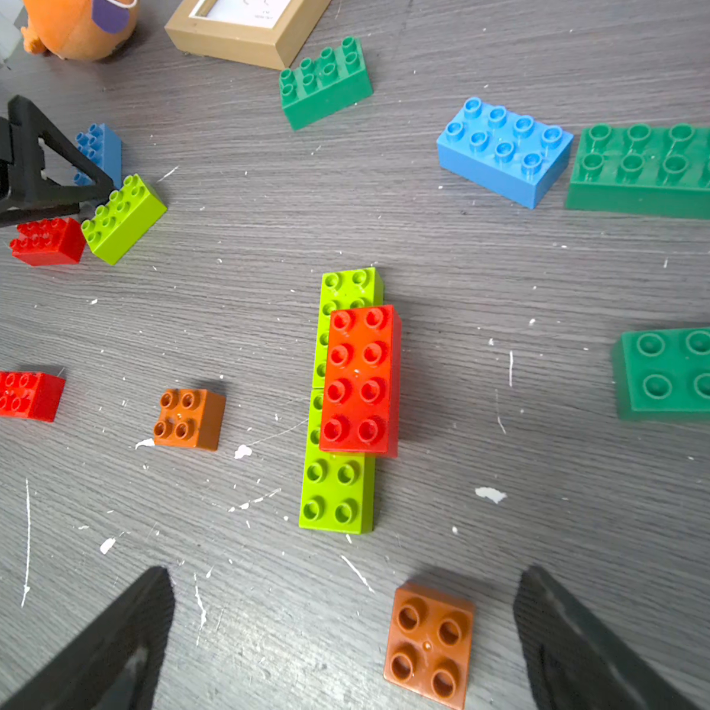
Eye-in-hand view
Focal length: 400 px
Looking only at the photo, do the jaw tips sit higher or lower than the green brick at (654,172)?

In the photo, the jaw tips appear lower than the green brick at (654,172).

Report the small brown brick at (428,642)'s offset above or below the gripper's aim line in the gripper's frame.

Offset is 7.6 centimetres down.

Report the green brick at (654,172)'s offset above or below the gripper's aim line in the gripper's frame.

Offset is 7.8 centimetres up.

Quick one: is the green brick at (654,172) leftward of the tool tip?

no

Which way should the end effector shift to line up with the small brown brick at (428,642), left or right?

That's right.

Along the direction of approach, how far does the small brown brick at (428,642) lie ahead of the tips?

I'd say 3.1 centimetres.

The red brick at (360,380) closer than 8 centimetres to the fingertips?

no

